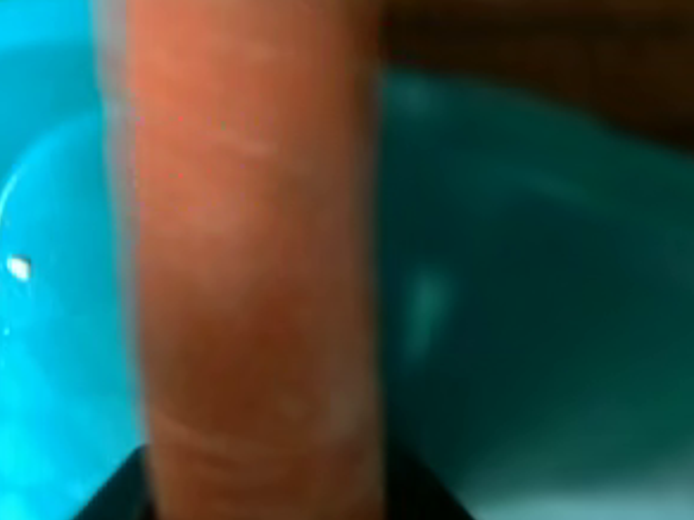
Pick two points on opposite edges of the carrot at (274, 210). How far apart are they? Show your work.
True size ~ 2.2 cm
Edges: (130, 212), (367, 209)
Size in the image = sqrt((367 - 130)**2 + (212 - 209)**2) = 237 px
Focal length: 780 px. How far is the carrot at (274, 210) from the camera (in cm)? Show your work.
Depth = focal length * true size / size in the image = 780 * 2.2 / 237 = 7.2 cm
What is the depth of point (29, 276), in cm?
10.7
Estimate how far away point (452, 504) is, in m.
0.08
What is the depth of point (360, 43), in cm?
6.9
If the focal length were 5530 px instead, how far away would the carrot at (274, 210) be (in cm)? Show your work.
Depth = focal length * true size / size in the image = 5530 * 2.2 / 237 = 51.3 cm
